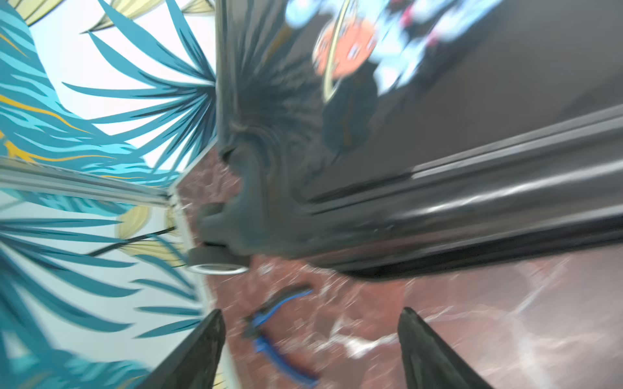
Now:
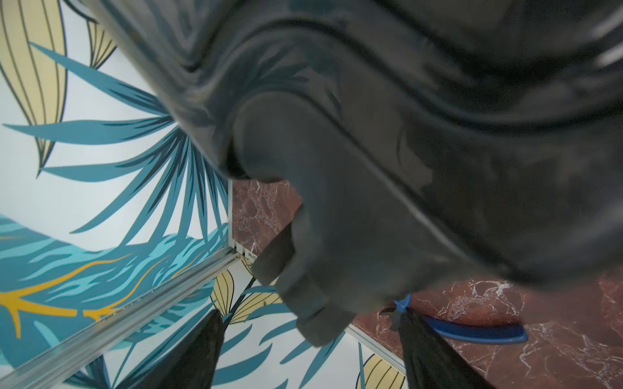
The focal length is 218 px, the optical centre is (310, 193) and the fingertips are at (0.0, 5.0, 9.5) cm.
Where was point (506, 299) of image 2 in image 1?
[319, 355]
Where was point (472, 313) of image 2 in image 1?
[294, 355]
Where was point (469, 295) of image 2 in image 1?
[301, 340]
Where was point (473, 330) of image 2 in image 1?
[288, 368]
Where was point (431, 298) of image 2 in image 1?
[280, 328]
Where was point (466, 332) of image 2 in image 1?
[283, 365]
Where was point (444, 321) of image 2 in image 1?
[275, 352]
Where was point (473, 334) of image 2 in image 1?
[286, 369]
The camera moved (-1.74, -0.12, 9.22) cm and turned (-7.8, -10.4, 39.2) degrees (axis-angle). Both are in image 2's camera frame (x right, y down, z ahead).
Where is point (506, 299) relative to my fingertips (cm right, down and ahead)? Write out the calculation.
Same point in image 1: (319, 355)
Lens distortion: small, but non-square pixels can throw off triangulation
Depth ~ 23.5 cm
Right of the camera ~ 21.2 cm
Down from the camera ~ 10.7 cm
From the fingertips = (right, down, depth) - fingertips = (21.2, 10.7, 23.5) - (0.0, 5.0, 9.5) = (21.2, 5.7, 14.0) cm
Would the fingertips close on that exact spot? no
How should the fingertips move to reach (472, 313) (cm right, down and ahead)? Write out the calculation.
Same point in image 1: (294, 355)
Lens distortion: small, but non-square pixels can throw off triangulation
Depth ~ 25.8 cm
Right of the camera ~ 19.2 cm
Down from the camera ~ 13.3 cm
From the fingertips = (right, down, depth) - fingertips = (19.2, 13.3, 25.8) - (0.0, 5.0, 9.5) = (19.2, 8.3, 16.3) cm
Would the fingertips close on that exact spot? no
